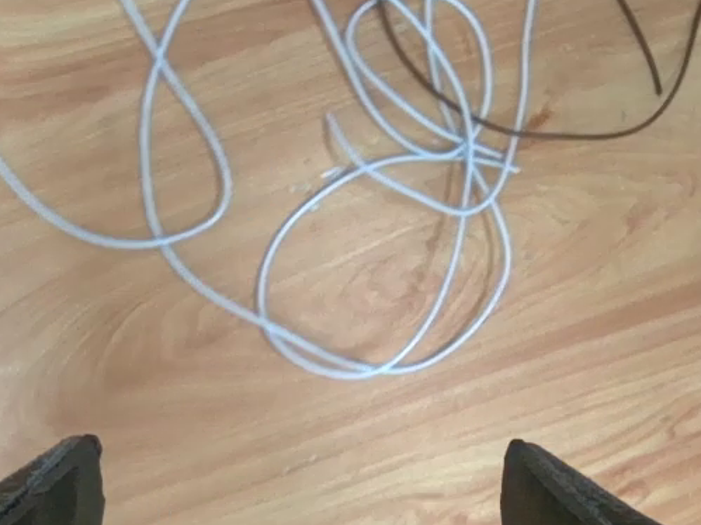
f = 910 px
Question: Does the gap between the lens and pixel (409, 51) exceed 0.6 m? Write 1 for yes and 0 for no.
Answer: 0

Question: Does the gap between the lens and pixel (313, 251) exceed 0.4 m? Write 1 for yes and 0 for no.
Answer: 0

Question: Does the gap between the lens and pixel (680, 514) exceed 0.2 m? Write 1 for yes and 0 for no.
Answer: 1

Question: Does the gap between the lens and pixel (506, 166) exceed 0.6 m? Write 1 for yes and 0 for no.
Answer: 0

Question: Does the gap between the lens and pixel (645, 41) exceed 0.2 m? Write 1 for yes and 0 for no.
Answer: 1

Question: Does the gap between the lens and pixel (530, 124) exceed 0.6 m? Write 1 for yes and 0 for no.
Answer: 0

